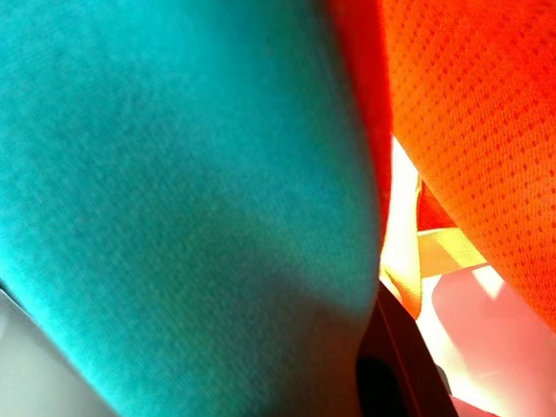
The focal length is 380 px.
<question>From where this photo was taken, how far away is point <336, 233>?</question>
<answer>roughly 2.4 in</answer>
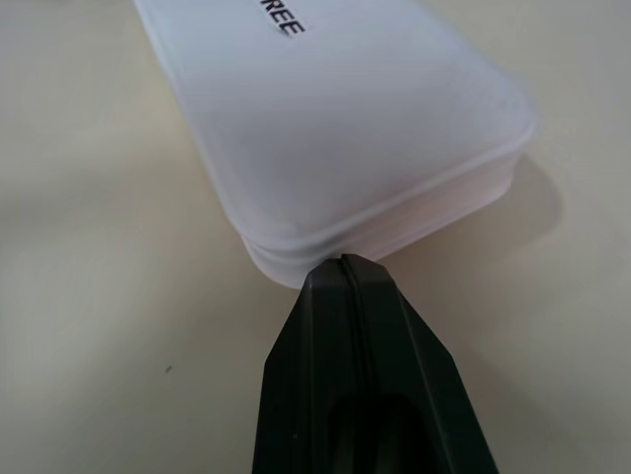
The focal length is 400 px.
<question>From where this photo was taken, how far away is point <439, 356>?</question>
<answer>roughly 2.5 in</answer>
